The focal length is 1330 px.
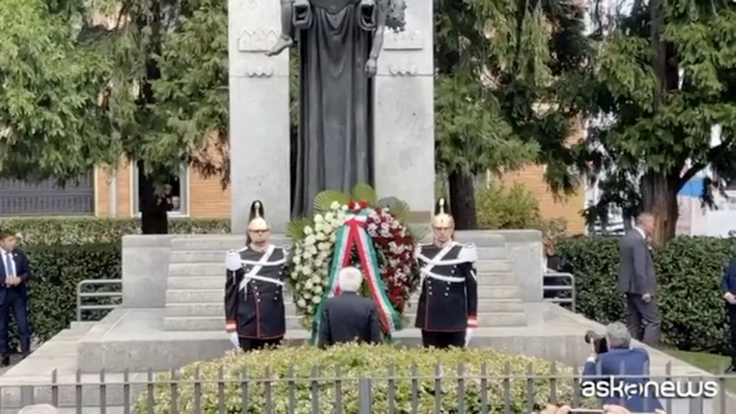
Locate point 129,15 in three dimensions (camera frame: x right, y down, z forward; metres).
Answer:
(-3.49, -2.80, 19.41)

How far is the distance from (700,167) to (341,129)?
352 inches

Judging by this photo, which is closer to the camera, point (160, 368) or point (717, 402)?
point (717, 402)

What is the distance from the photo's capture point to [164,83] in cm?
1894

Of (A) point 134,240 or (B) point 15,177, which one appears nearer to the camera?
(A) point 134,240

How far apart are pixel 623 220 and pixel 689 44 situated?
4.40 m

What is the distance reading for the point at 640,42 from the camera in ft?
63.6

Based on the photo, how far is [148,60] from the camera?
64.5 ft

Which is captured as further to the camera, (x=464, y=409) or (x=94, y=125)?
(x=94, y=125)

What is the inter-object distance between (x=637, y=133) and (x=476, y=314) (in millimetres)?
9174

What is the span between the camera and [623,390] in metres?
7.58

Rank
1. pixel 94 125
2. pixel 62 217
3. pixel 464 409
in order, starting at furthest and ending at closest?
1. pixel 62 217
2. pixel 94 125
3. pixel 464 409

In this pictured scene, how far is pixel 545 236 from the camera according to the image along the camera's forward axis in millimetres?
19219

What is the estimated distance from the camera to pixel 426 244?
1127cm

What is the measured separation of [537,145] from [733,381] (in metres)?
6.68

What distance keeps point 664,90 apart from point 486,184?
42.5 feet

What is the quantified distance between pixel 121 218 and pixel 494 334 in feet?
78.7

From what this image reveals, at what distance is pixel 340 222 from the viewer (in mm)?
11086

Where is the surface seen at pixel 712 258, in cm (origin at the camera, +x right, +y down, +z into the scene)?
(501, 75, 1930)

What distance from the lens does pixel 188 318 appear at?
12.6m

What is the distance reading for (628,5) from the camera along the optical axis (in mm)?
20938

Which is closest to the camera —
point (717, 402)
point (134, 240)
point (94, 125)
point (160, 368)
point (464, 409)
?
point (464, 409)

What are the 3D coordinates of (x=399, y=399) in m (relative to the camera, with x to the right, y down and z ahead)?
(0.19, 1.15, 7.93)
